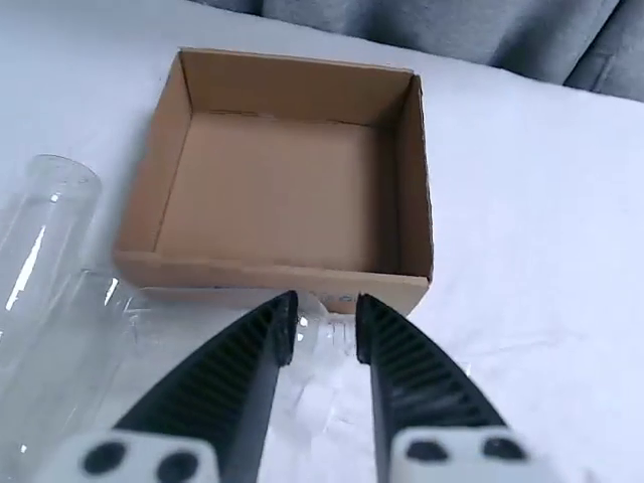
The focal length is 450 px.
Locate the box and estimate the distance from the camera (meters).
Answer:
(273, 275), 0.228 meters

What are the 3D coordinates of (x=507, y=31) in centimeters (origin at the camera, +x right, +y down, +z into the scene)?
(13.7, -16.4, 35.6)

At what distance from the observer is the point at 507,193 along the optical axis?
32.9 cm

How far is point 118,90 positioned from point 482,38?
285mm

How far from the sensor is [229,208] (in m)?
0.30

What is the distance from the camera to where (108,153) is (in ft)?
1.02

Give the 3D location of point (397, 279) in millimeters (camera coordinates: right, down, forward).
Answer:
(33, 19, 228)

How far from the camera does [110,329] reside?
25.2cm

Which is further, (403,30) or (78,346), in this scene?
(403,30)

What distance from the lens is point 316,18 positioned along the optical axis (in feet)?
1.26

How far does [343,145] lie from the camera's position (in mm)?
336

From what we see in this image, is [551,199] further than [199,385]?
Yes

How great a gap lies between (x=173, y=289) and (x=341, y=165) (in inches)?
5.72

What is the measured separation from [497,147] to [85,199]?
295 millimetres

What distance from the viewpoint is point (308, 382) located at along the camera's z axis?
0.24 m

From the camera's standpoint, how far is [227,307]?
26.4cm

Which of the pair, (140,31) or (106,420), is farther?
(140,31)
